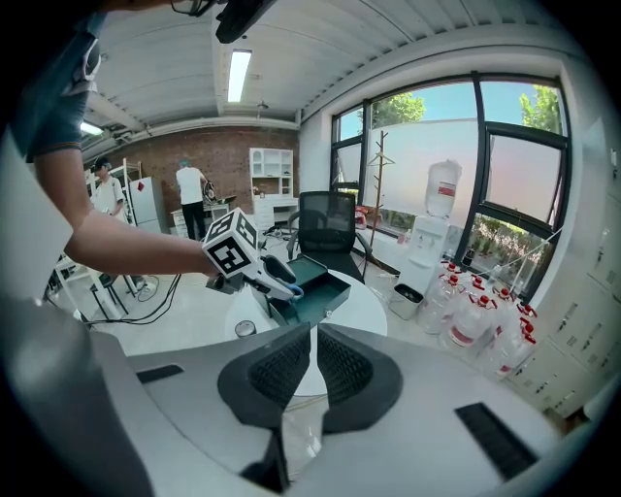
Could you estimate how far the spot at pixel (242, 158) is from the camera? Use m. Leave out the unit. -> 3.14
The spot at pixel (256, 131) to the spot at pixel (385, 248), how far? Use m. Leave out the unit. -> 4.02
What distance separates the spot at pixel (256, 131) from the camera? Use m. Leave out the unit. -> 3.00
